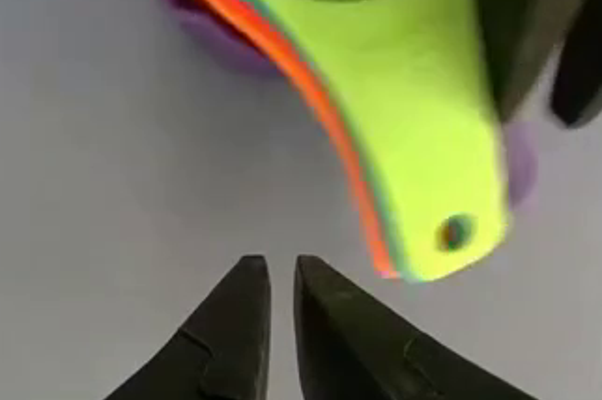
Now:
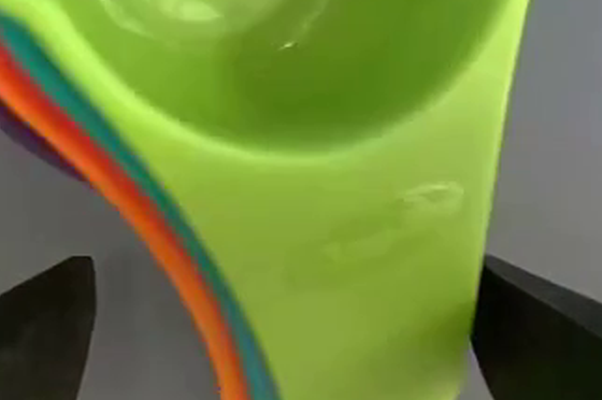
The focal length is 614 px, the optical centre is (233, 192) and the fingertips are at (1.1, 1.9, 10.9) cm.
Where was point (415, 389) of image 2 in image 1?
[460, 157]
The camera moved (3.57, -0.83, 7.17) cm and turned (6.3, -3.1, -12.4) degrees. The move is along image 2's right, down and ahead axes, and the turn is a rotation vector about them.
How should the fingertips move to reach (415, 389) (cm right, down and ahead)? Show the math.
In image 1: (460, 157)
Lens distortion: small
Without the rotation = (460, 157) rotated by (-6.3, 3.1, 12.4) degrees = (494, 279)
Disparity in y = 279 - 389 = -110 px
Pixels from centre = 279 - 192 = 87 px
Depth = (focal length * move down - pixels from centre * move ahead) / disparity = (614 * (-0.83) - 87 * 7.17) / (-110) = (-509.62 - 623.79) / (-110) = -1133.41 / (-110) = 10.3 cm
Right of the camera = (x - centre x) * depth / focal length = (415 - 233) * 10.3 / 614 = 3.1 cm
Down from the camera = (y - centre y) * depth / focal length = (389 - 192) * 10.3 / 614 = 3.3 cm
Offset = (right, down, depth) - fingertips = (3.1, 3.3, 10.3) - (1.1, 1.9, 10.9) = (2.0, 1.4, -0.6) cm
Would closing now pinch that exact spot? maybe
